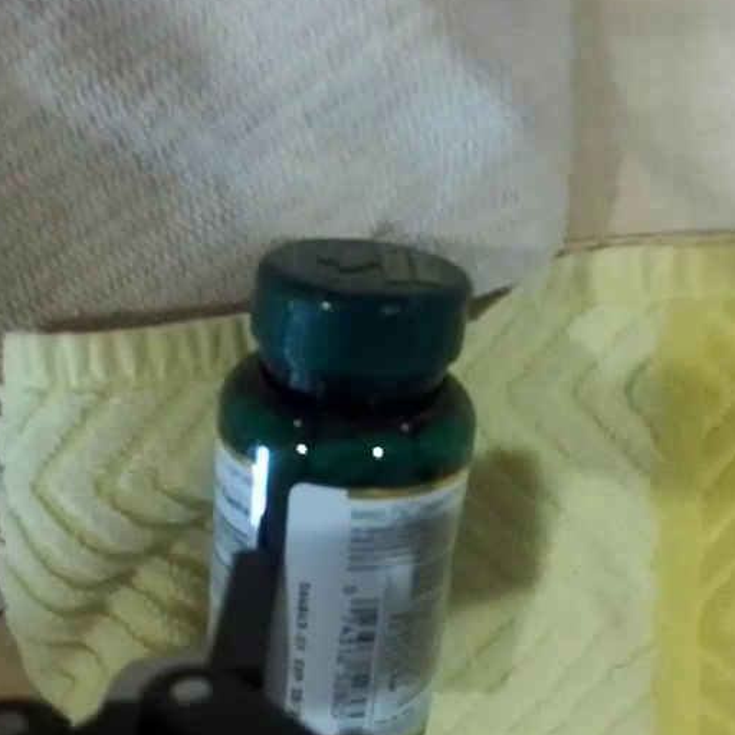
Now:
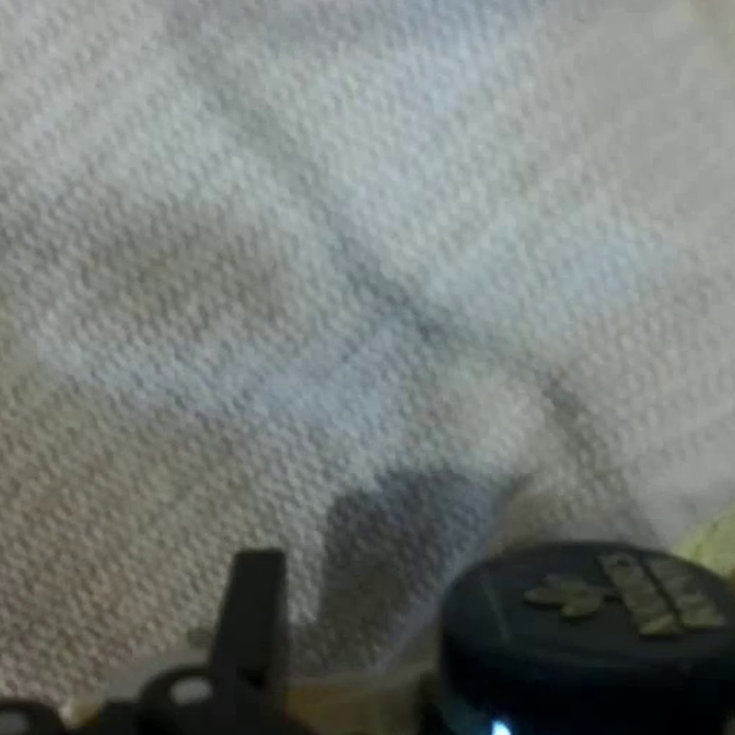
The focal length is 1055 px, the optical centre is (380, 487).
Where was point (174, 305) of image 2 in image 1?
[128, 65]
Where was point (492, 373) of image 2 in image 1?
[354, 160]
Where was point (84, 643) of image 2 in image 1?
[23, 315]
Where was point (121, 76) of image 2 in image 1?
out of view
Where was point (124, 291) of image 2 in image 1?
[91, 47]
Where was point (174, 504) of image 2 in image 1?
[106, 221]
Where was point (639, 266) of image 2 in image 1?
[472, 96]
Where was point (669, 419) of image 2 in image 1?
[479, 217]
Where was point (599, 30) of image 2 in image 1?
out of view
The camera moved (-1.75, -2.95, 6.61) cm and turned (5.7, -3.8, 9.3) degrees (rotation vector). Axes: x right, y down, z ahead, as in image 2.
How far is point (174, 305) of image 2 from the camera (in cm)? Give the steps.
Match in image 1: (128, 65)
Lens distortion: small
Without the rotation = (128, 65) rotated by (-5.7, 3.8, -9.3) degrees = (154, 225)
Disparity in y = 225 - 305 = -80 px
Pixels from centre = 225 - 487 = -262 px
Depth = (focal length * move down - pixels from centre * move ahead) / disparity = (1055 * (-2.95) - (-262) * 6.61) / (-80) = (-3112.25 - (-1731.82)) / (-80) = -1380.43 / (-80) = 17.3 cm
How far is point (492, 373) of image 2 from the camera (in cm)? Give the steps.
Match in image 1: (354, 160)
Lens distortion: small
Without the rotation = (354, 160) rotated by (-5.7, 3.8, -9.3) degrees = (381, 274)
Disparity in x = 381 - 492 = -111 px
Pixels from centre = 381 - 380 = 1 px
Depth = (focal length * move right - pixels from centre * move ahead) / disparity = (1055 * (-1.75) - 1 * 6.61) / (-111) = (-1846.25 - 6.61) / (-111) = -1852.86 / (-111) = 16.7 cm
